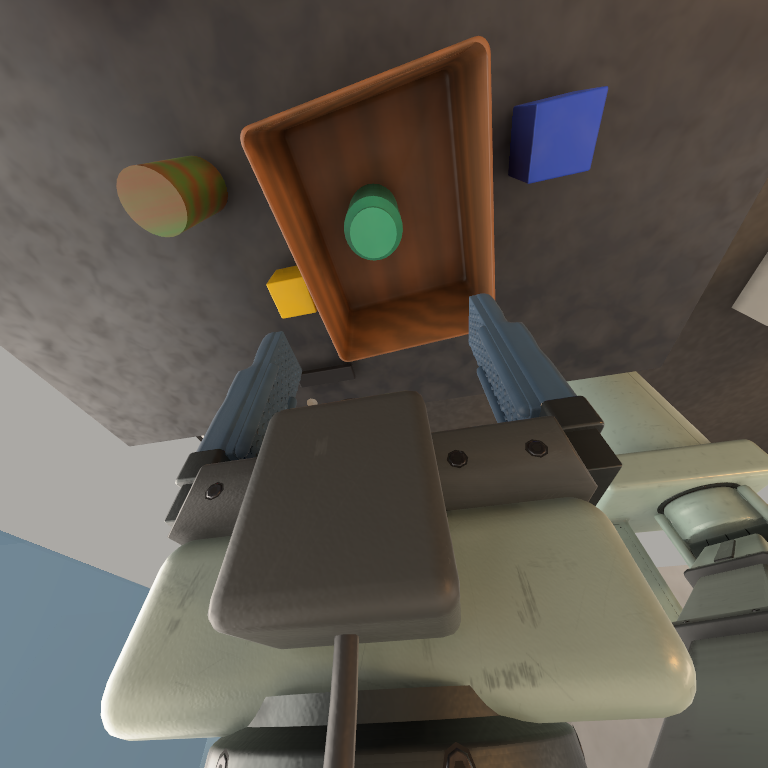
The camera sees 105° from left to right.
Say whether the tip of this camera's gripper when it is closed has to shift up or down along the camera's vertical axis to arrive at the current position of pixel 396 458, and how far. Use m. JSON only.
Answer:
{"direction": "down", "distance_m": 0.037}

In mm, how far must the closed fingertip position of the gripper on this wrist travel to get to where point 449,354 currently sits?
370

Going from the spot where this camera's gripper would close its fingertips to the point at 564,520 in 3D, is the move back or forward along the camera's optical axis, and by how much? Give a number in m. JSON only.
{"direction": "back", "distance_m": 0.102}

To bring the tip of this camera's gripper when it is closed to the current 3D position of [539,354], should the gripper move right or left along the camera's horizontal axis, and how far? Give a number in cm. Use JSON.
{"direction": "right", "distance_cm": 5.7}

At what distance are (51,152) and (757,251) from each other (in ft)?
6.686

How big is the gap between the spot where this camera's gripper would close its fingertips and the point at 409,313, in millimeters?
248

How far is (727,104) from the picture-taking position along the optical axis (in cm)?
30.3

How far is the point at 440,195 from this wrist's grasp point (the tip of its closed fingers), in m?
0.284

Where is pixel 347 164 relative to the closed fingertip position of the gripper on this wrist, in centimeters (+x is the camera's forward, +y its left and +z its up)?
(17.0, 3.8, 21.9)

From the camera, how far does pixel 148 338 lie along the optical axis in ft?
1.549

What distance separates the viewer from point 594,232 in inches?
15.04

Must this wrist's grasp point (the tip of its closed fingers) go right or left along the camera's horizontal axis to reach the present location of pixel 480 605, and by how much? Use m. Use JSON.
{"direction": "right", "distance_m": 0.019}

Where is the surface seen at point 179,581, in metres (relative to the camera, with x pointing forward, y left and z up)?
(0.059, 0.041, -0.040)

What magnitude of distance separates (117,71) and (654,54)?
51.0 centimetres

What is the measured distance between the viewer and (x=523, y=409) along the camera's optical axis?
0.089m

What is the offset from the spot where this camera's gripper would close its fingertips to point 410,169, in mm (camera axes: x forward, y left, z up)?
(174, -33, 216)

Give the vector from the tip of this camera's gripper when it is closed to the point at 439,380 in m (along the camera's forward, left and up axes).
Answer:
(0.390, -0.106, -0.019)

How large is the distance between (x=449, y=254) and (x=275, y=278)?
0.756 ft

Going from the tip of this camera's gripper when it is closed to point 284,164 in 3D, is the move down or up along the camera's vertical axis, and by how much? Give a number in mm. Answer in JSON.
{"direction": "up", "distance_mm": 193}

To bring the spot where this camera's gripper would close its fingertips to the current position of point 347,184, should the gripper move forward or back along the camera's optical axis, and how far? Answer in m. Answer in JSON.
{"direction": "forward", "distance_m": 0.182}
